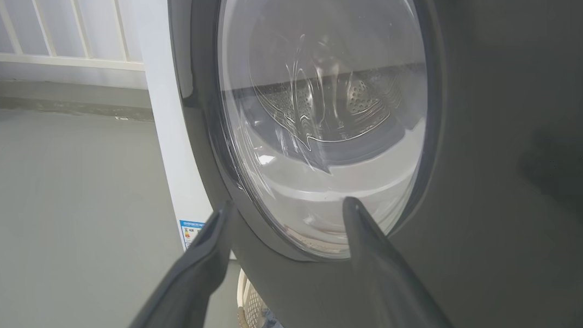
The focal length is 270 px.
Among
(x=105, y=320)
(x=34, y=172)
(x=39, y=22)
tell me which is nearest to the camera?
(x=105, y=320)

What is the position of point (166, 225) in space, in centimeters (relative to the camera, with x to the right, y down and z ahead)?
(-32.6, 16.3, 71.3)

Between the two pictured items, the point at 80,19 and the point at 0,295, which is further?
the point at 80,19

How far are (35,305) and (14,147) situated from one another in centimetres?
77.2

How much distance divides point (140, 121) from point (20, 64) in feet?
2.069

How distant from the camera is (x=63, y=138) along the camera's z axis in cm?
105.8

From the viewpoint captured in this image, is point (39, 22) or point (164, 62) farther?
point (39, 22)

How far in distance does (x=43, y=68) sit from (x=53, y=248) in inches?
42.14

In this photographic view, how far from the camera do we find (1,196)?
75.0 cm

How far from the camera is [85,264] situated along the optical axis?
0.597 metres

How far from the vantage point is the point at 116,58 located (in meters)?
1.141

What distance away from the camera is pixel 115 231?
684 mm

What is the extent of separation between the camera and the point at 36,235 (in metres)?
0.650

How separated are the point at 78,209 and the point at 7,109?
0.988 meters

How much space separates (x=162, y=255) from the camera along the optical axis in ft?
2.079

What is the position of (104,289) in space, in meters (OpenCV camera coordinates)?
(-0.384, 0.257, 0.553)

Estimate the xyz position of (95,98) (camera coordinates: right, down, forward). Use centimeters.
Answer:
(-90.3, -30.0, 123.4)

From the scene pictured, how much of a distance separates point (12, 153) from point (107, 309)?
2.681ft

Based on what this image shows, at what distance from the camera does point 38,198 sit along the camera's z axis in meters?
0.757

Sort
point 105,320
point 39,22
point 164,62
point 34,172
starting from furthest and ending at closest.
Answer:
1. point 39,22
2. point 34,172
3. point 105,320
4. point 164,62

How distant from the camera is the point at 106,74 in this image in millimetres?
1247

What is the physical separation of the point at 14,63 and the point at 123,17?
26.02 inches

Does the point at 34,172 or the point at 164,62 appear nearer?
the point at 164,62
